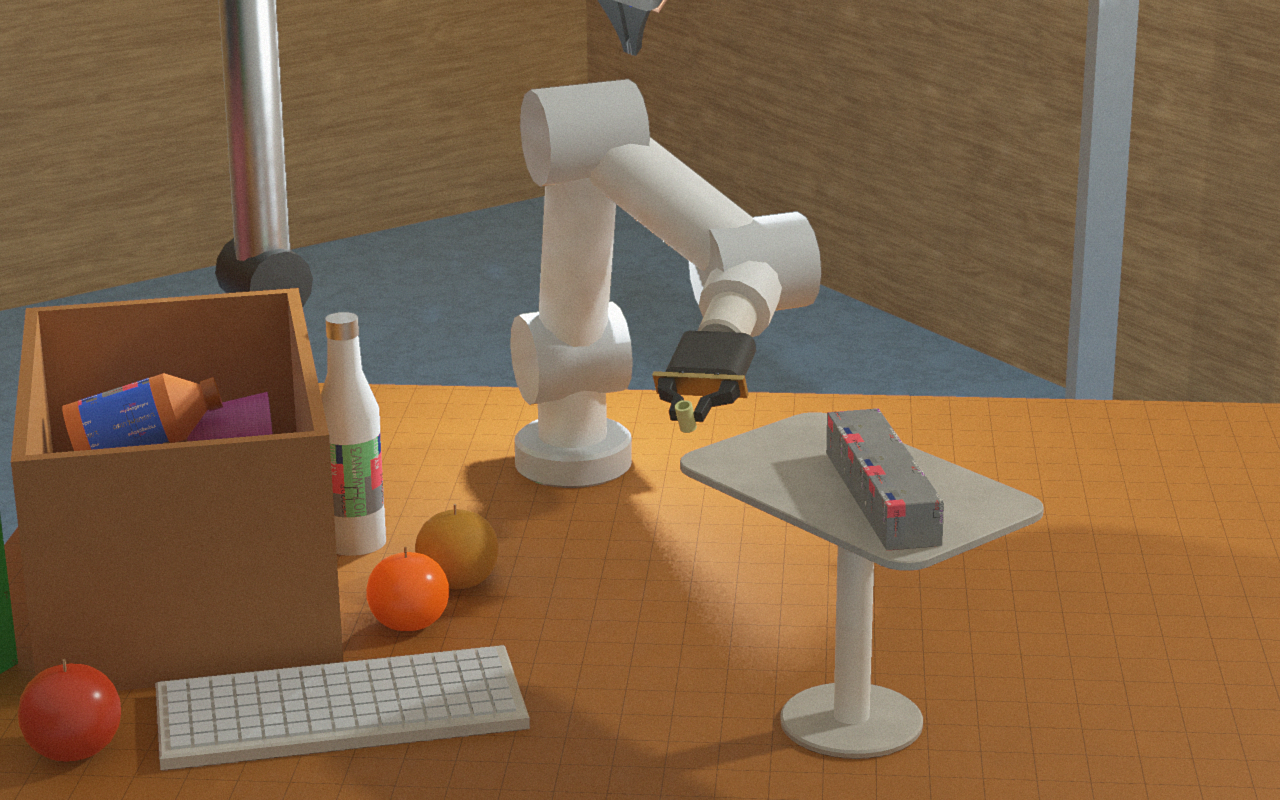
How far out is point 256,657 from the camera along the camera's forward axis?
2113mm

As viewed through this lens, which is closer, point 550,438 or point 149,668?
point 149,668

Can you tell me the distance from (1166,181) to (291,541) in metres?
2.968

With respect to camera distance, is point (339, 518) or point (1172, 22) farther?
point (1172, 22)

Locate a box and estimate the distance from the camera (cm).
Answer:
(884,480), 186.0 cm

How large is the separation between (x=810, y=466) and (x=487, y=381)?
3182mm

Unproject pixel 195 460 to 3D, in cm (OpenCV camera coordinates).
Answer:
(-37.0, 5.0, 203.6)

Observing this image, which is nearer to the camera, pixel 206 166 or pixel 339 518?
pixel 339 518

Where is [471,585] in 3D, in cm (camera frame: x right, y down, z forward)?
(-15.5, 17.1, 225.7)

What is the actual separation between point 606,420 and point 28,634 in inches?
25.07

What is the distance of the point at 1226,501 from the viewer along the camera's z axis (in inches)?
95.98

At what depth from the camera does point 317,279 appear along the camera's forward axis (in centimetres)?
574.4

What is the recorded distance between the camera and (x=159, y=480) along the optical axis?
2.036m

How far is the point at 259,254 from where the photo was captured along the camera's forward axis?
8.418 feet

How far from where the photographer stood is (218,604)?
208.8cm

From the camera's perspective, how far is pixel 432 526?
2.248 meters

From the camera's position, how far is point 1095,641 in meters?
2.164

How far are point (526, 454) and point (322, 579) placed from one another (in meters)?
0.433
